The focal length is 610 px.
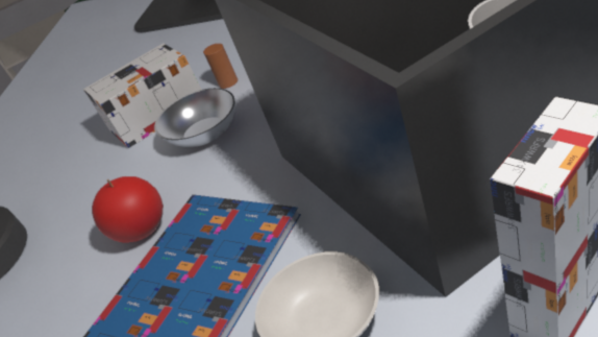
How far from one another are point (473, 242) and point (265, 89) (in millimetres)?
272

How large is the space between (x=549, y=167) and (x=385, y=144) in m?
0.130

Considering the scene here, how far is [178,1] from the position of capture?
1.201m

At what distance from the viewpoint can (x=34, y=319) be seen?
665mm

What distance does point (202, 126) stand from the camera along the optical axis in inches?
33.40

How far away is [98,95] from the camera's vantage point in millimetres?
847

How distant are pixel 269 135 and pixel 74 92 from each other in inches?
16.90

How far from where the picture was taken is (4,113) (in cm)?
107.4

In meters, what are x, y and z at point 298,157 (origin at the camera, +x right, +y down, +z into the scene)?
(0.000, -0.012, 0.684)

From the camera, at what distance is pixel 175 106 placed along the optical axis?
0.859m

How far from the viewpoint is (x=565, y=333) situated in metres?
0.431

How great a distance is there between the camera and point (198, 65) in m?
1.000

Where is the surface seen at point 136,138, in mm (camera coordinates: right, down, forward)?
(-220, -40, 871)
